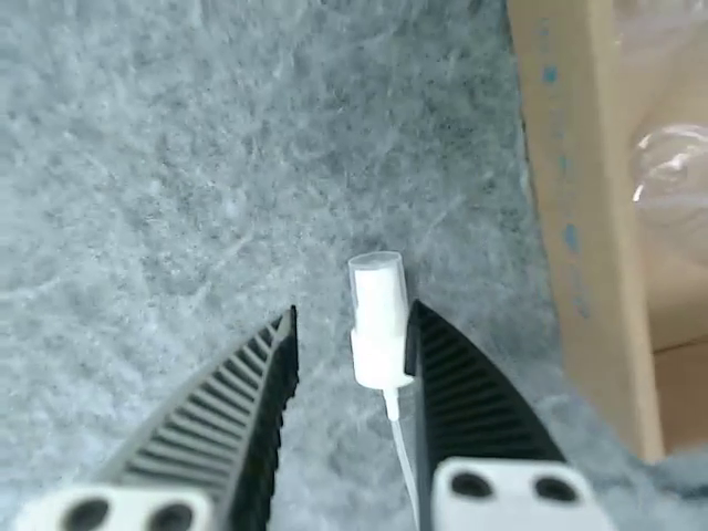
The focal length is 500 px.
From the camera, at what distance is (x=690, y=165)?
0.521 feet

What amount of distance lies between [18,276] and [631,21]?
208 millimetres

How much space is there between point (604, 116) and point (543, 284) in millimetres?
75

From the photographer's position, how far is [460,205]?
0.526 feet

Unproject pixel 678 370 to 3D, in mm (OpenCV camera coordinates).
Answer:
(107, 33, 164)

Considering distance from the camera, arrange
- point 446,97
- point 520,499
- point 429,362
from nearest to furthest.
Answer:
point 520,499 → point 429,362 → point 446,97

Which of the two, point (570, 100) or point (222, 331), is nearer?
point (570, 100)

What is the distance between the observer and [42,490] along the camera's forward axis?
19.3 centimetres

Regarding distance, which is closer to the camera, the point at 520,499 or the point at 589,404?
the point at 520,499

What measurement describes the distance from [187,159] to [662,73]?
0.482ft

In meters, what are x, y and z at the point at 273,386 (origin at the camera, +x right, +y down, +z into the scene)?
(-0.017, 0.025, 0.106)

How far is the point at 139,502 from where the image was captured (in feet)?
0.237

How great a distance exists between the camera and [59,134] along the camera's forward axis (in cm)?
15.5

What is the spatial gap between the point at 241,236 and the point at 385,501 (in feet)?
0.377

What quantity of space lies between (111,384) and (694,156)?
210 mm

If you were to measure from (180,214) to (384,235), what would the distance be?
0.066 meters

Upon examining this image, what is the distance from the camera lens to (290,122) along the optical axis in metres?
0.153

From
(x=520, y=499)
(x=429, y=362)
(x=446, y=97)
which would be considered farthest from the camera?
(x=446, y=97)

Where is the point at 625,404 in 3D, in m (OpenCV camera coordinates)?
(0.072, 0.036, 0.133)

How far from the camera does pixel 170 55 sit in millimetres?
148

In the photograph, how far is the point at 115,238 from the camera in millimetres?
164

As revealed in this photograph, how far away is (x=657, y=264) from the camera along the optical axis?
169mm

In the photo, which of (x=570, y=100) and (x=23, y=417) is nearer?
(x=570, y=100)
